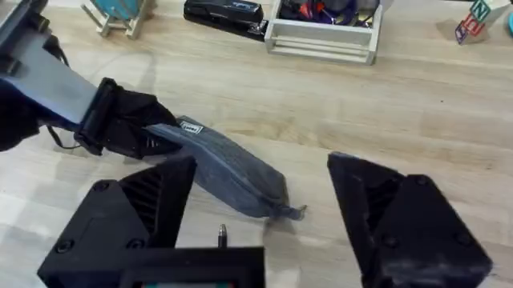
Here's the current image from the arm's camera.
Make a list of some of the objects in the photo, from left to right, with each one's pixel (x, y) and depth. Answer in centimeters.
white wooden stand: [107, 22]; 60.3 cm
black pen: [223, 234]; 43.5 cm
black stapler: [242, 18]; 51.9 cm
white wooden stand: [326, 42]; 51.1 cm
colorful letter block: [461, 32]; 47.6 cm
colorful letter block: [472, 26]; 44.9 cm

